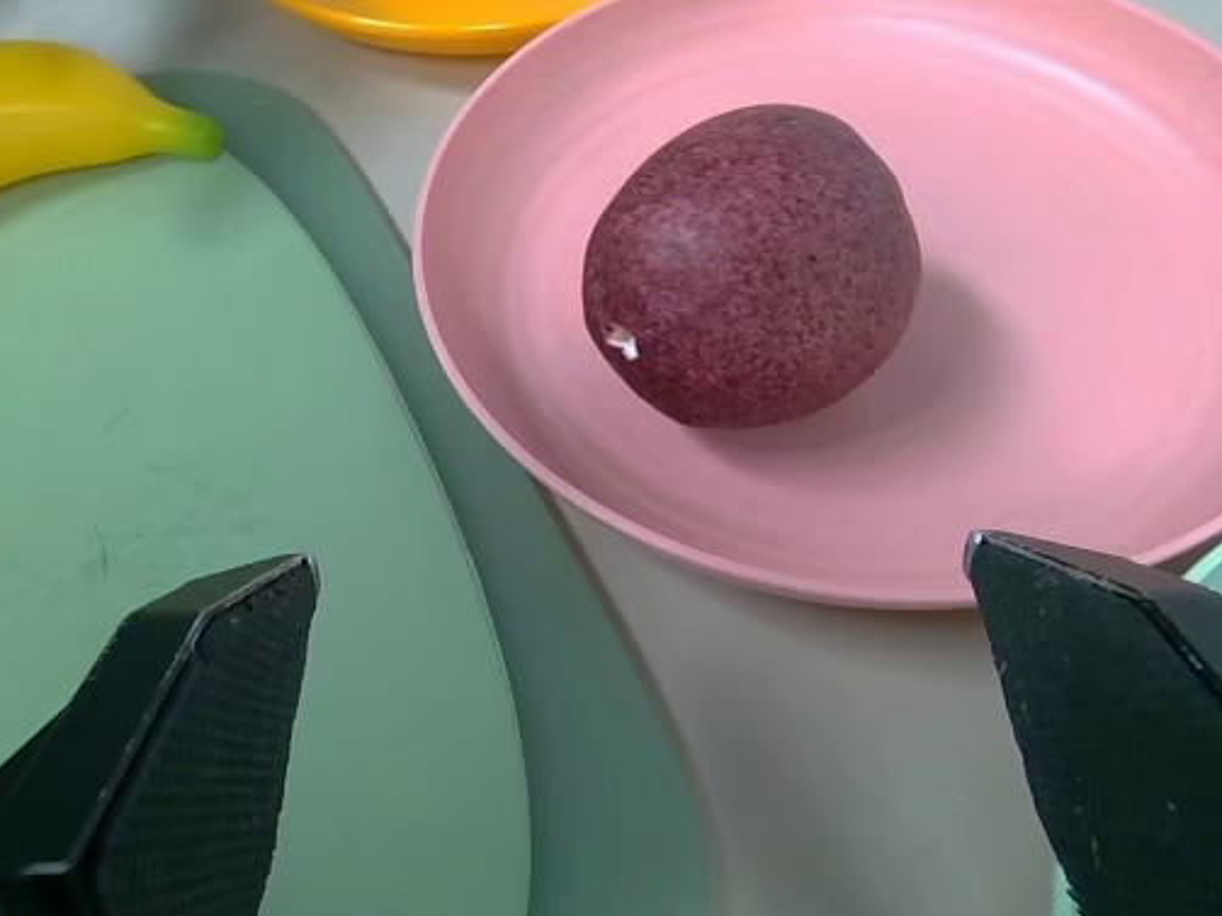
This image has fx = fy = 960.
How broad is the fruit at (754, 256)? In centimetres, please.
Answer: Probably around 6.1cm.
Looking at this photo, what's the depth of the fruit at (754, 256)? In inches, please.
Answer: Maybe 6.5in.
